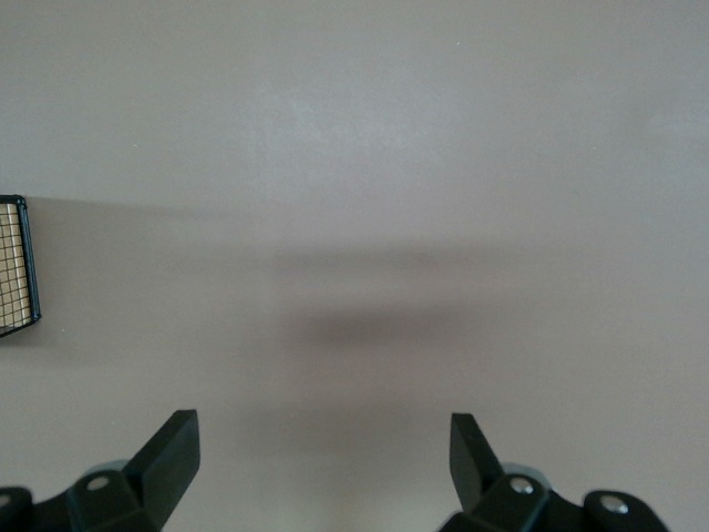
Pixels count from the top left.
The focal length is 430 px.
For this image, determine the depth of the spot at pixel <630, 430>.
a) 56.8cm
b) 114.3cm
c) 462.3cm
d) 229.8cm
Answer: a
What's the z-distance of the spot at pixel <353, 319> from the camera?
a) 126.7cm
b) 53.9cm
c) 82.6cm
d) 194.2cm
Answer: b
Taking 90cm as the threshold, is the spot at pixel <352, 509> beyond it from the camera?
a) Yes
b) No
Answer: b
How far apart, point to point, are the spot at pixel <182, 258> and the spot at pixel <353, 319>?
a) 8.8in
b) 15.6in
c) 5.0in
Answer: a
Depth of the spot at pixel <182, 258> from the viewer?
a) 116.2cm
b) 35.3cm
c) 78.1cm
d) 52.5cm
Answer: d
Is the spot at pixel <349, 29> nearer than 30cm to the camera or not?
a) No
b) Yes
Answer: a
